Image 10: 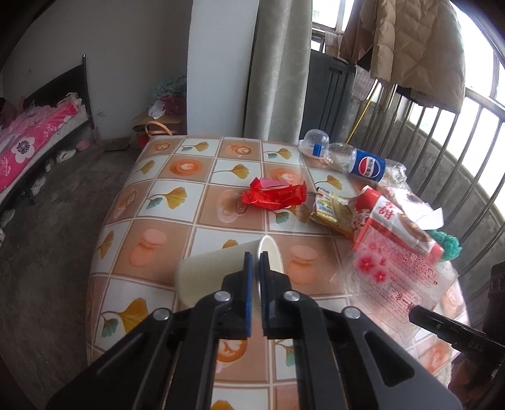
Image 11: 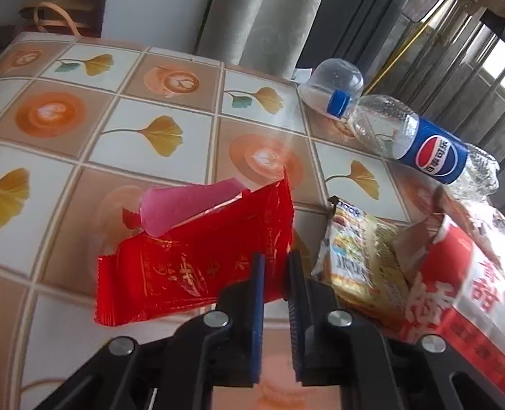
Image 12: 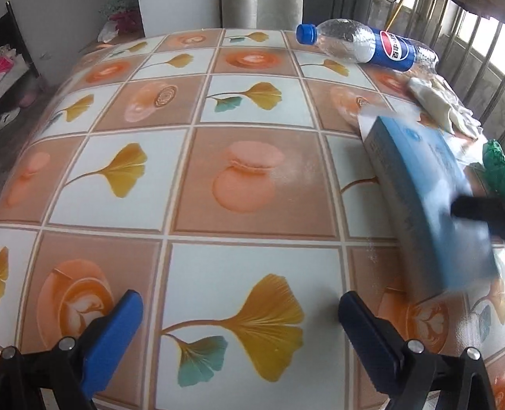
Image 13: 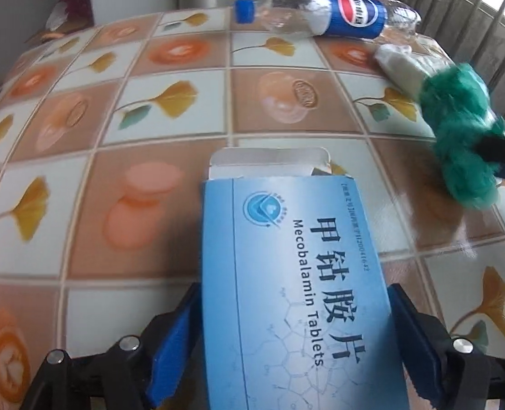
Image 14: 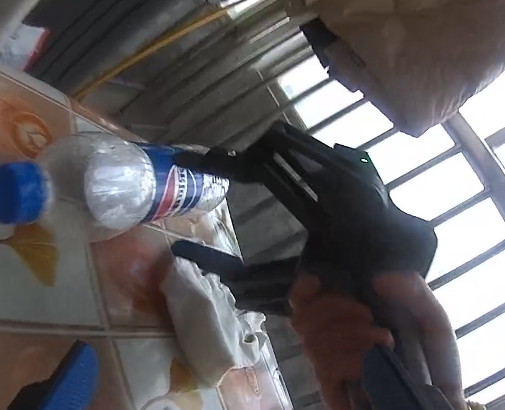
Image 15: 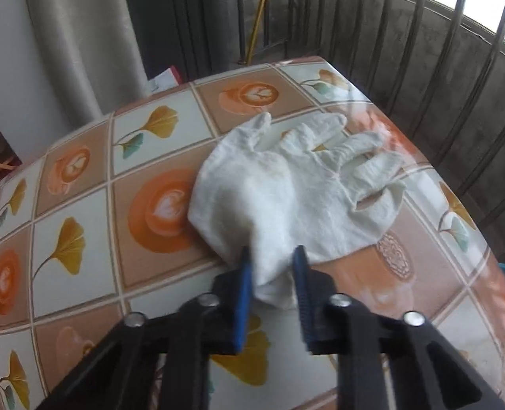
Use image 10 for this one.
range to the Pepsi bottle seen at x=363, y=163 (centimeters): 37.8
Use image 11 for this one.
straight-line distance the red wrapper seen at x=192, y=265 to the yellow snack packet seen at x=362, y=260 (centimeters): 11.5
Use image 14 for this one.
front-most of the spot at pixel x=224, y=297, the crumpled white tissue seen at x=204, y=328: crumpled white tissue seen at x=204, y=328
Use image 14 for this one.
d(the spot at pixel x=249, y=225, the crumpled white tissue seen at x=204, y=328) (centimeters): 94.7
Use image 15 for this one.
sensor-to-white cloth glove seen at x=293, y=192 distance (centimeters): 14.3
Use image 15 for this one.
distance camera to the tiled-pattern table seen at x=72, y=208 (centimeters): 16.4
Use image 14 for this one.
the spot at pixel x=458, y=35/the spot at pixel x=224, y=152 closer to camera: spot at pixel x=224, y=152
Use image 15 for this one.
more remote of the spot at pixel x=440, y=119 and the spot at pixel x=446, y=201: spot at pixel x=440, y=119
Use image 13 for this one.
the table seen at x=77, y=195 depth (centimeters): 15.6
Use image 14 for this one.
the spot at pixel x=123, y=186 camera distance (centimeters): 19.6
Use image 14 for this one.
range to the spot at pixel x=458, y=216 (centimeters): 91.0
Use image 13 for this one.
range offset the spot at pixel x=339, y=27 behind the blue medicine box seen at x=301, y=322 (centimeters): 17.7
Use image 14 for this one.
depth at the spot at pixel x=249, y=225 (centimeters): 120.9
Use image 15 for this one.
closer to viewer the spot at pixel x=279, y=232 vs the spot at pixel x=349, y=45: spot at pixel x=279, y=232
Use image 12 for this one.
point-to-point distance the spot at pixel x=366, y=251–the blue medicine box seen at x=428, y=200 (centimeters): 4.9
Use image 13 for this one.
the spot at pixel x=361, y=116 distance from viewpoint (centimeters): 20.6
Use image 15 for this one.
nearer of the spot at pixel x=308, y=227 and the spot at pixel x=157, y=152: spot at pixel x=308, y=227
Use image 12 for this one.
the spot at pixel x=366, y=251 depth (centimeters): 13.0
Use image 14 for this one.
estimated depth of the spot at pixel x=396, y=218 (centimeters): 20.9
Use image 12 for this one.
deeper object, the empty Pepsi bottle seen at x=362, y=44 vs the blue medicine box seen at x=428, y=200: empty Pepsi bottle
